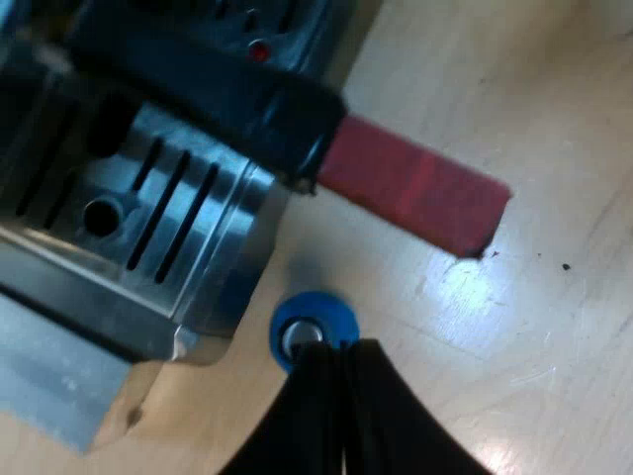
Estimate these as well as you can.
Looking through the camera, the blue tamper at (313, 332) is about 27.3 cm away.
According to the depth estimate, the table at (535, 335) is 32.9 cm from the camera.
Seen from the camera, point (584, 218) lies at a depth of 33.4 cm.
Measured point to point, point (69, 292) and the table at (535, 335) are 24.5 cm apart.
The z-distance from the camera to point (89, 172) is 30.1 cm.
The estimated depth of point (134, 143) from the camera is 30.1 cm.
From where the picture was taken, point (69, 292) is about 30.0 cm away.
